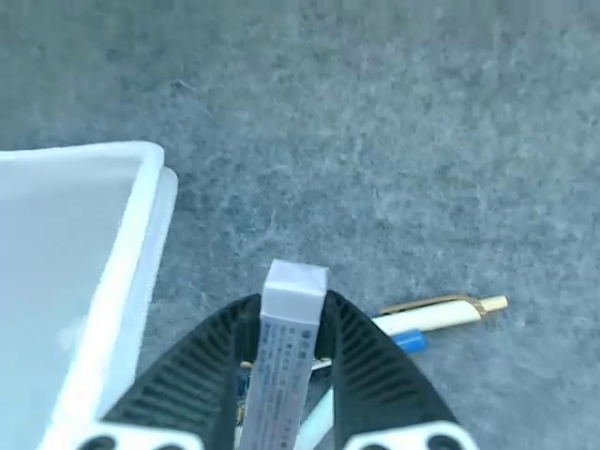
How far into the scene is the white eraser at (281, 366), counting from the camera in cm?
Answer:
approx. 11.7cm
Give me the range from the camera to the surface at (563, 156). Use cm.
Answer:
approx. 19.2cm
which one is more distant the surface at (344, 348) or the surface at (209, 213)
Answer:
the surface at (209, 213)
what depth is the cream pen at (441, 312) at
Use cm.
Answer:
approx. 19.7cm
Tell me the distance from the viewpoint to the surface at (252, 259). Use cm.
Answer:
approx. 22.9cm
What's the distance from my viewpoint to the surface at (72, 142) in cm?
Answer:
approx. 25.7cm
